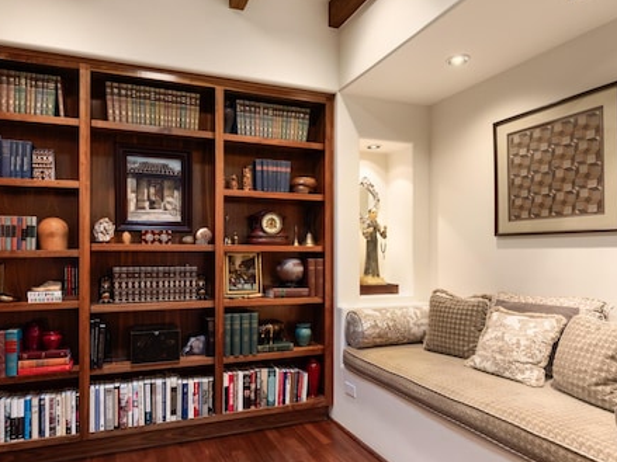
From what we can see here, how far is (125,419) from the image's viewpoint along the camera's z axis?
2321 millimetres

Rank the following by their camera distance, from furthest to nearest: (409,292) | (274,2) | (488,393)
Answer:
(409,292) → (274,2) → (488,393)

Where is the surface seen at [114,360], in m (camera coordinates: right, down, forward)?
(-1.24, 0.83, 2.44)

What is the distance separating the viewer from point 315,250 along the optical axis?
2.95 m

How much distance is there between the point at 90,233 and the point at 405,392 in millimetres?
2048

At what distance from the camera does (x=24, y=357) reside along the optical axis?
7.03ft

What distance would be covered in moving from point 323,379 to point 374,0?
2.55 m

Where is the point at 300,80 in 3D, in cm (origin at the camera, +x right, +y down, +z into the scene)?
(-7, -102, 282)

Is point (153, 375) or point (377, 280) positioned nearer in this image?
point (153, 375)

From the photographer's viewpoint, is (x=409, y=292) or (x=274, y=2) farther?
(x=409, y=292)

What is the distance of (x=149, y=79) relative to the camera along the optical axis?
2.47 metres

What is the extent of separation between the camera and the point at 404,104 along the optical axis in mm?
3258

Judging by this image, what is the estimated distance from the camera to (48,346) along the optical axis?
2250mm

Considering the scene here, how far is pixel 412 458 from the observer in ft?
6.97

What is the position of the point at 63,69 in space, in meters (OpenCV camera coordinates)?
(-1.46, -0.96, 2.33)

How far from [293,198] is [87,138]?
1.36 m

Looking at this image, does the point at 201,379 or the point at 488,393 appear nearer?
the point at 488,393

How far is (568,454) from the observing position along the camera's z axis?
4.73ft

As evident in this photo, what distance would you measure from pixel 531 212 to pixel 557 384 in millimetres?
1036

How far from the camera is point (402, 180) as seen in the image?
3393mm

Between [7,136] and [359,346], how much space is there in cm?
259

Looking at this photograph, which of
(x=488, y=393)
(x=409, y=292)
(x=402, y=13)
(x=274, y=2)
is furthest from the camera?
(x=409, y=292)

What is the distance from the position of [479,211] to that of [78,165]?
2673 mm
